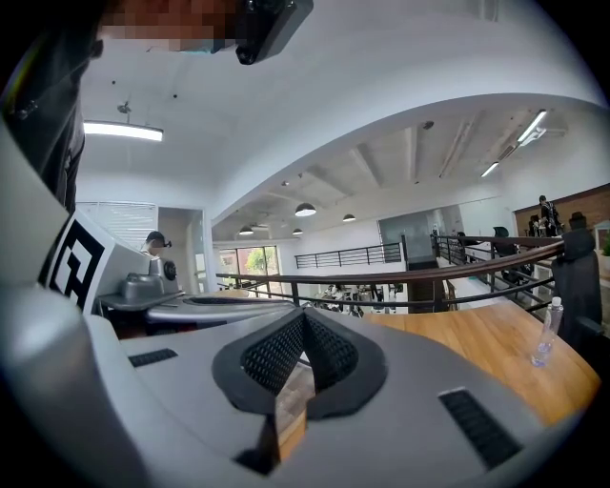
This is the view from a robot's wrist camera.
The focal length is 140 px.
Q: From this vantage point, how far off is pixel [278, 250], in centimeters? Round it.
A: 616
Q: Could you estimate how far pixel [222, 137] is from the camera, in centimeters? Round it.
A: 216
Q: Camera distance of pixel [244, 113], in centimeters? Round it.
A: 180
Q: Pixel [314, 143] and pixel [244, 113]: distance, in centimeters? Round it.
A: 172
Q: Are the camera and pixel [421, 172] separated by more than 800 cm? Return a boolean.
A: false
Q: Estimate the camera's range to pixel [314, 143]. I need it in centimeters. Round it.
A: 117
